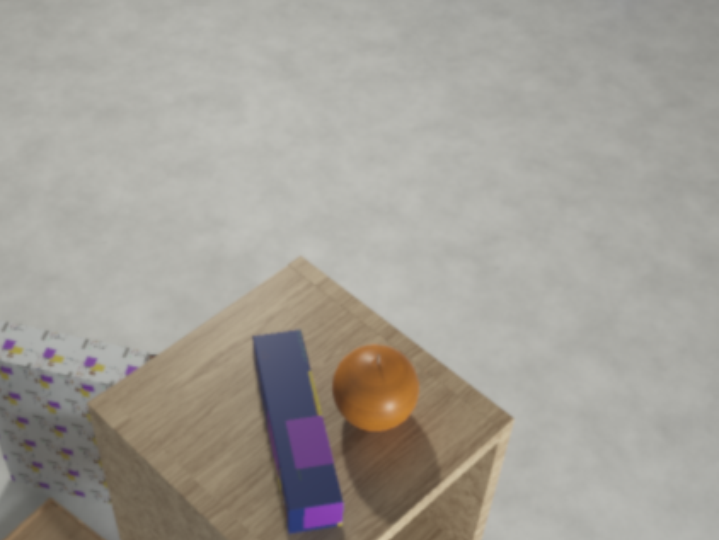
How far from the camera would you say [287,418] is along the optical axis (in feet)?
3.030

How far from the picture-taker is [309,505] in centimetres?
86.7

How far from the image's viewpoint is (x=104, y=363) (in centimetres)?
124.6

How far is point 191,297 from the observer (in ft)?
5.540

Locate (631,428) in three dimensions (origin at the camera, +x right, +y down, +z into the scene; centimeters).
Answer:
(38.6, 22.6, 156.0)

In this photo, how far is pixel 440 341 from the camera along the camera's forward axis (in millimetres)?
1652

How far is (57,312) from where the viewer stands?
1654mm

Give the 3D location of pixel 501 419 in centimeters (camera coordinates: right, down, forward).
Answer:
(12.7, 13.5, 98.0)

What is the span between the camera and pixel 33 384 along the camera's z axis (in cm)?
126.0

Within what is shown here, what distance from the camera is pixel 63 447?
1.350m

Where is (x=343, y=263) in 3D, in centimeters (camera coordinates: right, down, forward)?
(-2.6, -1.0, 175.3)

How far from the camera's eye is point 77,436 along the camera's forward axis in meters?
1.325
